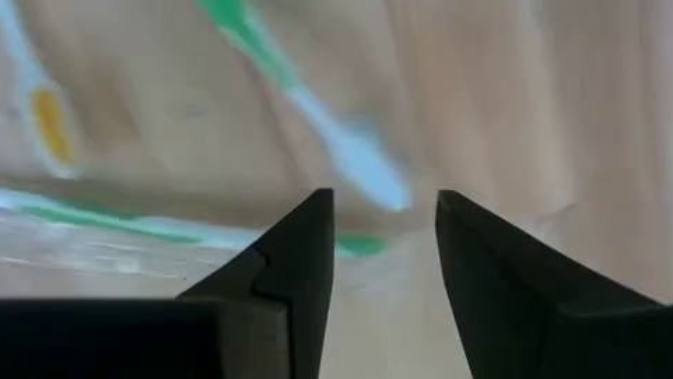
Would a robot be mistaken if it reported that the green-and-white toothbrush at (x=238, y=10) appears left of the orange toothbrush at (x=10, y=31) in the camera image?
yes
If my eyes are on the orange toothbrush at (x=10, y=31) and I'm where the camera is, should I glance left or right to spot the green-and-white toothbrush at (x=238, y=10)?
right
